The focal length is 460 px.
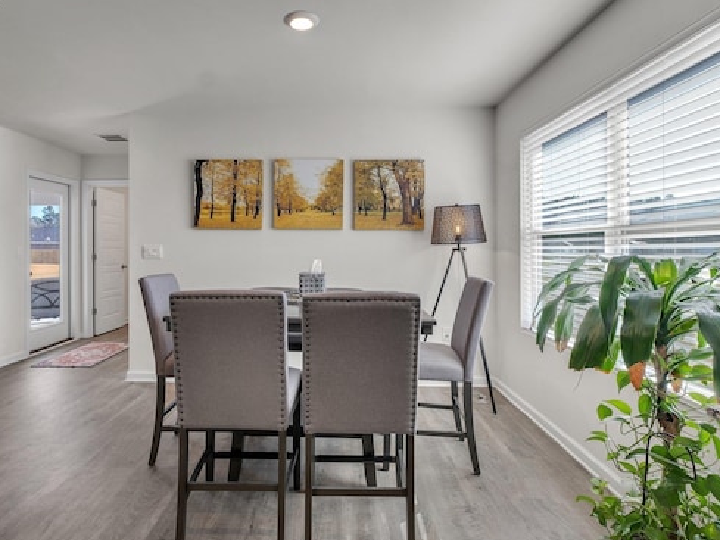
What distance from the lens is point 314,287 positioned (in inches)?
104

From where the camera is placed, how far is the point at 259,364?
66.9 inches

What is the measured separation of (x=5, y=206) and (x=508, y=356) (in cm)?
499

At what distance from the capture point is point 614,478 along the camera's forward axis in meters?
2.32

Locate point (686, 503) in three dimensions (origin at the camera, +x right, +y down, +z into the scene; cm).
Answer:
(89, 64, 134)

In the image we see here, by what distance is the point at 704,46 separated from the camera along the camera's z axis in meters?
1.85

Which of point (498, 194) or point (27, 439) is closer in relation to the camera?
point (27, 439)

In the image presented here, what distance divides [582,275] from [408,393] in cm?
148

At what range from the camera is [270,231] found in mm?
3945

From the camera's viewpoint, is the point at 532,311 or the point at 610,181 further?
the point at 532,311

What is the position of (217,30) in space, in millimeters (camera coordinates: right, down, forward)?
(-816, -1365, 2526)

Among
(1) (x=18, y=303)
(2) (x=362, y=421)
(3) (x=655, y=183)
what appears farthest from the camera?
(1) (x=18, y=303)

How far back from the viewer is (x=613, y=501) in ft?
4.81

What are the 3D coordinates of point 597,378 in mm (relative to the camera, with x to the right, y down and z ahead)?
(1216, 562, 2482)

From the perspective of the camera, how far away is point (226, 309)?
1.64 m

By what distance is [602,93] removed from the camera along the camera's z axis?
8.13 feet

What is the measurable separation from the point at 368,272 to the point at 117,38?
2.48 m

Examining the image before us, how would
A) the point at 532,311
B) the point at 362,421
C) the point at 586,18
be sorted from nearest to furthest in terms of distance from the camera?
the point at 362,421
the point at 586,18
the point at 532,311

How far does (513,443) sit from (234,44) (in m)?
2.95

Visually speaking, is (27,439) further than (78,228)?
No

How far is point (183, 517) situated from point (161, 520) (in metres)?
0.35

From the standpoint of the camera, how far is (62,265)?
542 cm

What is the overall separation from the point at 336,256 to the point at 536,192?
1.64 meters
